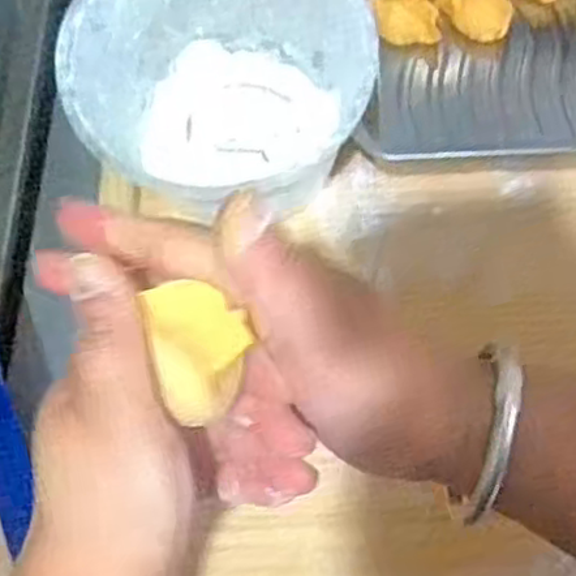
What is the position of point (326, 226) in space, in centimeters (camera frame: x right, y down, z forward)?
(2.5, -3.6, 52.7)

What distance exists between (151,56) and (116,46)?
32mm

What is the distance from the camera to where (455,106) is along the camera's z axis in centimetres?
55.2

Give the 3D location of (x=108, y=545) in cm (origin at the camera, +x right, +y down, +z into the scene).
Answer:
(-5.0, 7.3, 23.6)

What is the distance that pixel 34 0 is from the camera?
65.3cm

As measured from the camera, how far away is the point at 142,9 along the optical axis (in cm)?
52.3

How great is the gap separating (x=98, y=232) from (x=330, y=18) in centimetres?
27.4

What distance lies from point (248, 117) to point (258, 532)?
264mm

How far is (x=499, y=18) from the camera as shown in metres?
0.56

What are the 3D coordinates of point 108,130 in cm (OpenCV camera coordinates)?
(-10.0, -8.7, 51.0)

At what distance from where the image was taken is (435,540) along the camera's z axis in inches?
17.34

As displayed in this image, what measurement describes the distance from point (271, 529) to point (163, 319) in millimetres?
222

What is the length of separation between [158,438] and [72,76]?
289mm

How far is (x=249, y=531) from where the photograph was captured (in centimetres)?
45.2

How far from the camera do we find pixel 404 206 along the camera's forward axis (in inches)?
20.67

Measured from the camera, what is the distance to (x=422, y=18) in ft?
1.85

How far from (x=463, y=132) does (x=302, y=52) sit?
0.11m

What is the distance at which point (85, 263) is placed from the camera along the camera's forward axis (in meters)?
0.26
